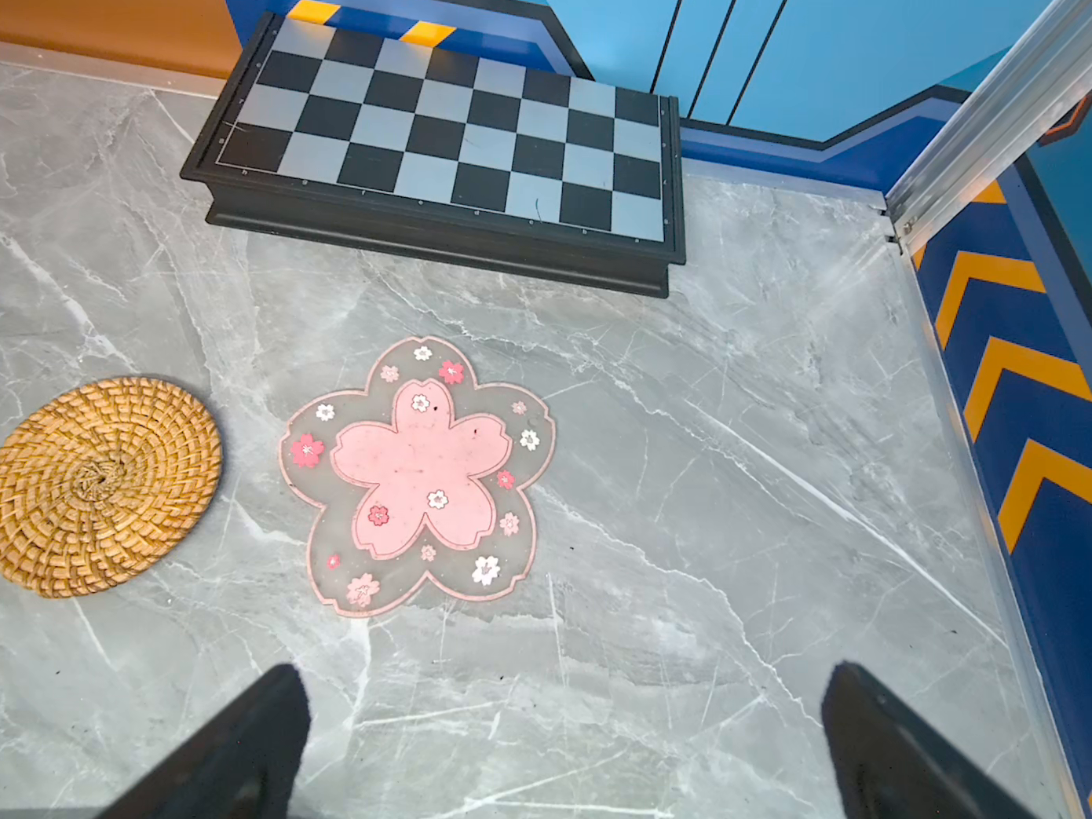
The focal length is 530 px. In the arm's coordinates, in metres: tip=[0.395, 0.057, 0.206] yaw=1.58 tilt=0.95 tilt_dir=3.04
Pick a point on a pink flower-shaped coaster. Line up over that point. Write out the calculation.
Pink flower-shaped coaster: pixel (417, 456)
Going straight down, the gripper lands at: (502, 683)
Gap right in the picture ≈ -0.053 m
Gap up in the picture ≈ 0.109 m
Picture right, in the arm's axes = (cos(yaw), sin(yaw)) = (cos(1.58), sin(1.58)) = (-0.009, 1.000)
Picture up, in the arm's axes = (-sin(yaw), cos(yaw)) = (-1.000, -0.009)
Move = gap right * picture right + gap up * picture up = -0.053 * (-0.009, 1.000) + 0.109 * (-1.000, -0.009) = (-0.109, -0.054) m
Target = tip + move = (0.395, 0.057) + (-0.109, -0.054) = (0.286, 0.003) m
Length of the move = sqrt((-0.109)^2 + (-0.054)^2) = 0.122 m
Lined up already (within 0.02 m)? 0.122 >= 0.02, so no
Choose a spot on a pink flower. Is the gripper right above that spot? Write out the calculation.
Pink flower: pixel (307, 450)
Going straight down, the gripper lands at: (502, 683)
Gap right in the picture ≈ -0.113 m
Gap up in the picture ≈ 0.110 m
Picture right, in the arm's axes = (cos(yaw), sin(yaw)) = (cos(1.58), sin(1.58)) = (-0.009, 1.000)
Picture up, in the arm's axes = (-sin(yaw), cos(yaw)) = (-1.000, -0.009)
Move = gap right * picture right + gap up * picture up = -0.113 * (-0.009, 1.000) + 0.110 * (-1.000, -0.009) = (-0.109, -0.114) m
Target = tip + move = (0.395, 0.057) + (-0.109, -0.114) = (0.286, -0.057) m
Length of the move = sqrt((-0.109)^2 + (-0.114)^2) = 0.158 m
Lined up (within 0.02 m)? 0.158 >= 0.02, so no
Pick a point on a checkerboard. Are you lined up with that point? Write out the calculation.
Checkerboard: pixel (364, 113)
Going straight down, the gripper lands at: (502, 683)
Gap right in the picture ≈ -0.108 m
Gap up in the picture ≈ 0.324 m
Picture right, in the arm's axes = (cos(yaw), sin(yaw)) = (cos(1.58), sin(1.58)) = (-0.009, 1.000)
Picture up, in the arm's axes = (-sin(yaw), cos(yaw)) = (-1.000, -0.009)
Move = gap right * picture right + gap up * picture up = -0.108 * (-0.009, 1.000) + 0.324 * (-1.000, -0.009) = (-0.323, -0.111) m
Target = tip + move = (0.395, 0.057) + (-0.323, -0.111) = (0.072, -0.054) m
Length of the move = sqrt((-0.323)^2 + (-0.111)^2) = 0.342 m
Lined up (within 0.02 m)? 0.342 >= 0.02, so no
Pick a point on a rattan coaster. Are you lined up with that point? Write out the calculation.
Rattan coaster: pixel (97, 486)
Going straight down, the gripper lands at: (502, 683)
Gap right in the picture ≈ -0.207 m
Gap up in the picture ≈ 0.086 m
Picture right, in the arm's axes = (cos(yaw), sin(yaw)) = (cos(1.58), sin(1.58)) = (-0.009, 1.000)
Picture up, in the arm's axes = (-sin(yaw), cos(yaw)) = (-1.000, -0.009)
Move = gap right * picture right + gap up * picture up = -0.207 * (-0.009, 1.000) + 0.086 * (-1.000, -0.009) = (-0.084, -0.208) m
Target = tip + move = (0.395, 0.057) + (-0.084, -0.208) = (0.311, -0.151) m
Length of the move = sqrt((-0.084)^2 + (-0.208)^2) = 0.224 m
Lined up (within 0.02 m)? 0.224 >= 0.02, so no
